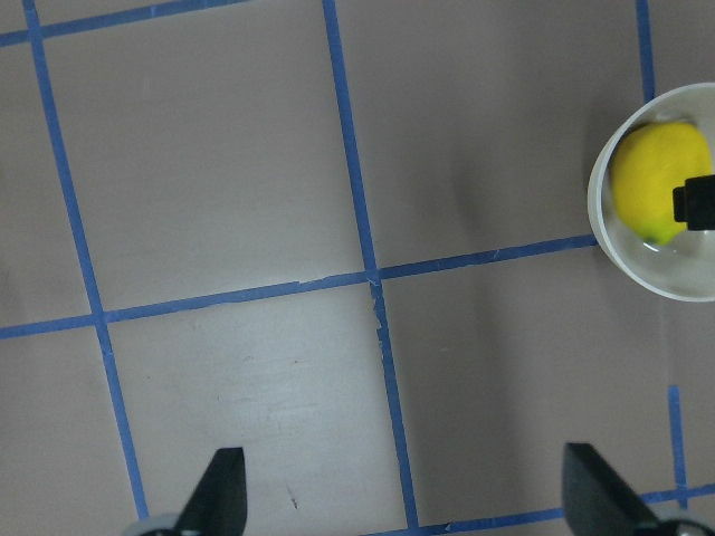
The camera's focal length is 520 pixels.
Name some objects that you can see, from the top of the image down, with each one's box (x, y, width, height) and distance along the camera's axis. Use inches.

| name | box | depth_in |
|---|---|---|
| white bowl | [588, 83, 127, 219] | 16.3 |
| yellow fruit | [610, 123, 102, 123] | 14.8 |

